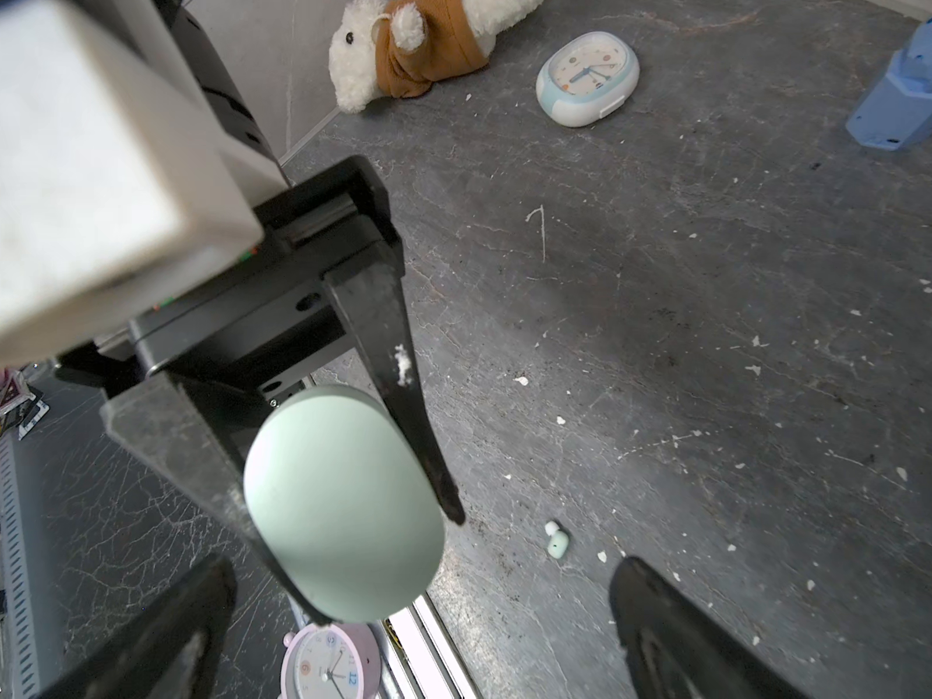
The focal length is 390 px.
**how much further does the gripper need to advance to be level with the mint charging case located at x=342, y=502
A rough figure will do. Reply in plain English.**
Along the gripper's pointing direction, the mint charging case located at x=342, y=502 lies ahead of the fingertips by 9 millimetres.

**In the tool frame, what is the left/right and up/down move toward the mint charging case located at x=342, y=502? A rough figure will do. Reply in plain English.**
Lining the jaws up with the mint charging case located at x=342, y=502 requires a translation of 19 millimetres left and 13 millimetres up.

